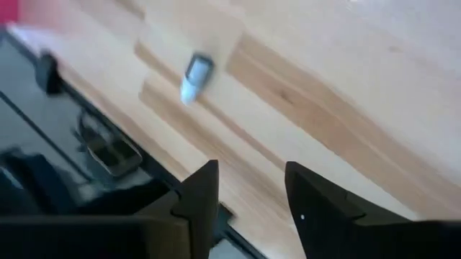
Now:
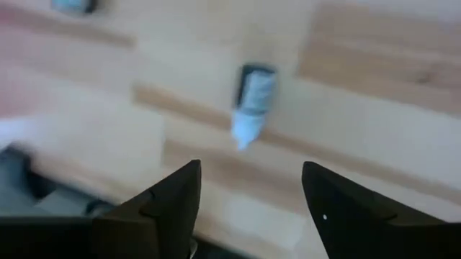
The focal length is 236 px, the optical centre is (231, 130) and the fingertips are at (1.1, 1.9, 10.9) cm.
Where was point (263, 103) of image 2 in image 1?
[198, 79]
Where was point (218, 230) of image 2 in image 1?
[157, 150]
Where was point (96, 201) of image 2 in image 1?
[87, 109]
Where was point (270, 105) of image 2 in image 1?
[203, 82]
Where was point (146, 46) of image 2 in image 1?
[150, 21]
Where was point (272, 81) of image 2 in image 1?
[206, 68]
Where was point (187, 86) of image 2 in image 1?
[164, 54]
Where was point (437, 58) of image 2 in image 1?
[292, 86]
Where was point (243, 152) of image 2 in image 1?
[185, 105]
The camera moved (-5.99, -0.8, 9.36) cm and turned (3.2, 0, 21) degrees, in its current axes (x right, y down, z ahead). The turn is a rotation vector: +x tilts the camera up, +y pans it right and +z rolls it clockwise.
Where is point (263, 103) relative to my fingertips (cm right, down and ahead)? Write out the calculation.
Same point in image 1: (198, 79)
Lens distortion: small
Corrected for the turn = (198, 79) rotated by (-3.2, 0, -21) degrees = (185, 107)
Parallax in x = 185 - 263 = -78 px
Pixels from centre = 185 - 231 = -46 px
Depth = (focal length · move right - pixels from centre · move ahead) / parallax = (236 · (-5.99) - (-46) · 9.36) / (-78) = (-1413.64 - (-430.56)) / (-78) = -983.08 / (-78) = 12.6 cm
Right of the camera = (x - centre x) · depth / focal length = (263 - 231) · 12.6 / 236 = 1.7 cm
Down from the camera = (y - centre y) · depth / focal length = (103 - 130) · 12.6 / 236 = -1.4 cm
Offset = (right, down, depth) - fingertips = (1.7, -1.4, 12.6) - (1.1, 1.9, 10.9) = (0.6, -3.3, 1.7) cm
Between the fingers? no
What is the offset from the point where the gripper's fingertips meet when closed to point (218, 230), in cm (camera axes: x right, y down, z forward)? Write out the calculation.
Same point in image 1: (157, 150)
Lens distortion: small
Corrected for the turn = (157, 150) rotated by (-3.2, 0, -21) degrees = (171, 189)
Parallax in x = 171 - 218 = -47 px
Pixels from centre = 171 - 231 = -60 px
Depth = (focal length · move right - pixels from centre · move ahead) / parallax = (236 · (-5.99) - (-60) · 9.36) / (-47) = (-1413.64 - (-561.6)) / (-47) = -852.04 / (-47) = 18.1 cm
Right of the camera = (x - centre x) · depth / focal length = (218 - 231) · 18.1 / 236 = -1.0 cm
Down from the camera = (y - centre y) · depth / focal length = (230 - 130) · 18.1 / 236 = 7.7 cm
Offset = (right, down, depth) - fingertips = (-1.0, 7.7, 18.1) - (1.1, 1.9, 10.9) = (-2.1, 5.8, 7.2) cm
Between the fingers? no
